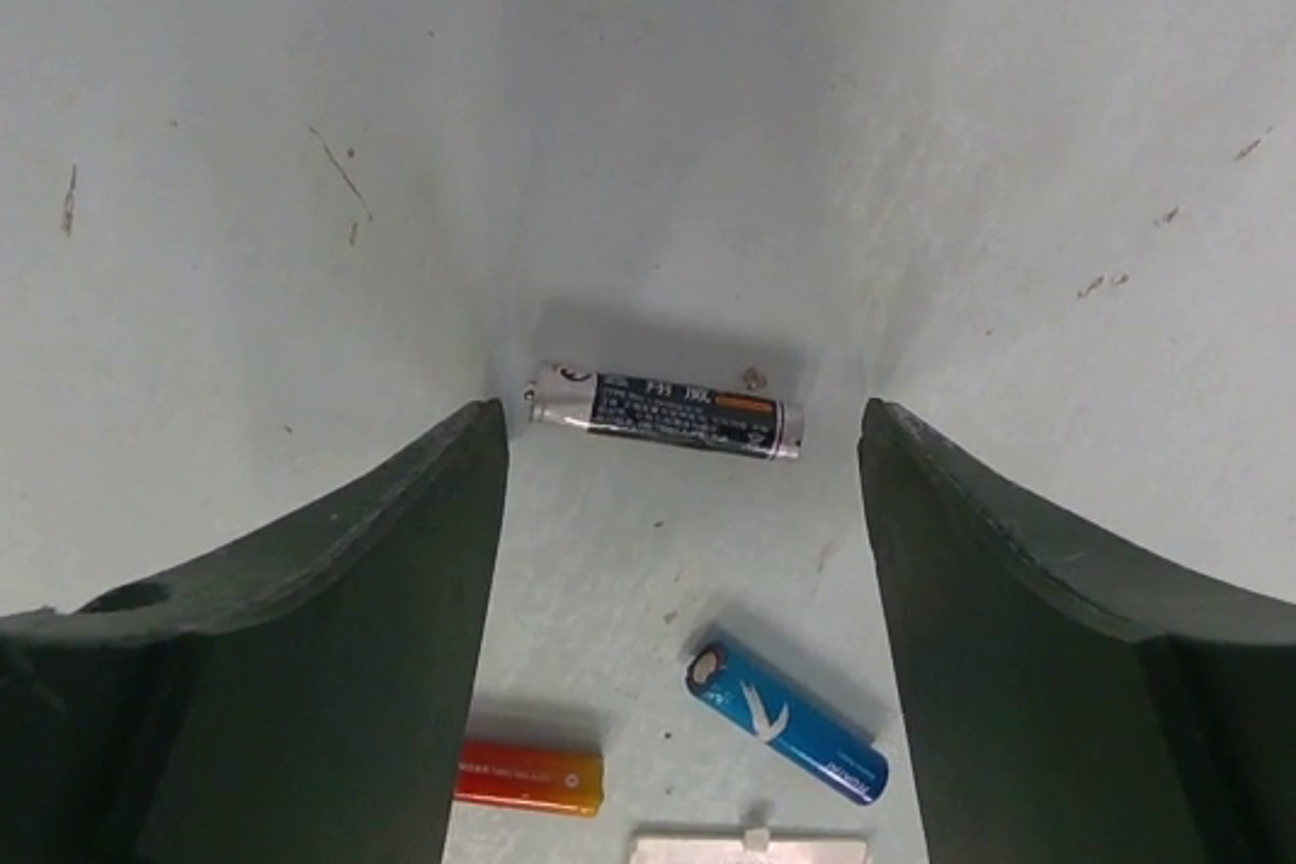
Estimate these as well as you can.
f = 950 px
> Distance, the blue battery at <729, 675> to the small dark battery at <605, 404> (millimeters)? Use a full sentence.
The distance of the blue battery at <729, 675> from the small dark battery at <605, 404> is about 56 mm.
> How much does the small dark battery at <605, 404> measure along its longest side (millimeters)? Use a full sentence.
In real life, the small dark battery at <605, 404> is about 43 mm long.
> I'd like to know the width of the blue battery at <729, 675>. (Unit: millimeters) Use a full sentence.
Edge to edge, the blue battery at <729, 675> spans 11 mm.
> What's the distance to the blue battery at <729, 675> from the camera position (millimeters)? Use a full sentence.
The depth of the blue battery at <729, 675> is 165 mm.
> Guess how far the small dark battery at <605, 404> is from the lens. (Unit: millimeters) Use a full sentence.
The distance between the lens and the small dark battery at <605, 404> is 146 mm.
